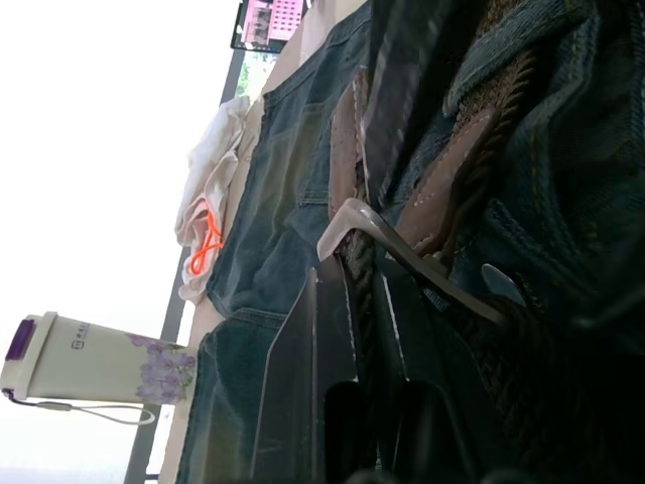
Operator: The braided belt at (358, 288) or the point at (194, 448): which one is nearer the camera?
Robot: The braided belt at (358, 288) is closer to the camera.
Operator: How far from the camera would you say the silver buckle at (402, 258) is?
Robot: Around 83 mm.
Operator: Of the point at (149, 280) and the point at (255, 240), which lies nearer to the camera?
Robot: I'd say the point at (255, 240).
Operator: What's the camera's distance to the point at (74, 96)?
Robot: The camera is 799 mm from the point at (74, 96).
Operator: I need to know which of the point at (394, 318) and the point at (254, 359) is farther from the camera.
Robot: The point at (254, 359) lies farther out.
